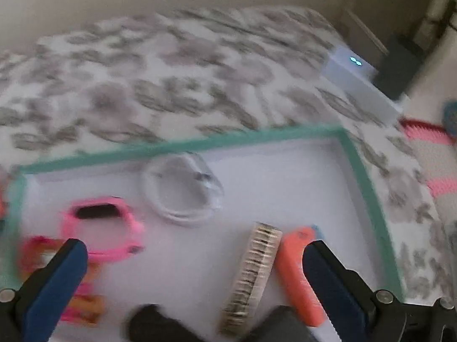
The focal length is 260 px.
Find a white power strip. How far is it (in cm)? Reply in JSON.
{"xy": [361, 81], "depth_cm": 24.1}
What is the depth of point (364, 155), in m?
0.222
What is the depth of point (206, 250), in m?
0.184
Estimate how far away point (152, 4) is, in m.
0.381
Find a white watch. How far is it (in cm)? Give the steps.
Location: (182, 192)
Opposite edges: (153, 209), (208, 167)
Size in the image = √((208 - 153)² + (209 - 167)²) = 69 px
Physical size ≈ 5.0 cm
Distance = focal length × physical size / size in the image = 260 × 5.0 / 69 = 18.8 cm
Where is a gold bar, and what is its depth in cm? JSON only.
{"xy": [251, 277], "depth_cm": 15.4}
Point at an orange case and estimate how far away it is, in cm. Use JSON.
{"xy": [295, 281], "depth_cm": 14.9}
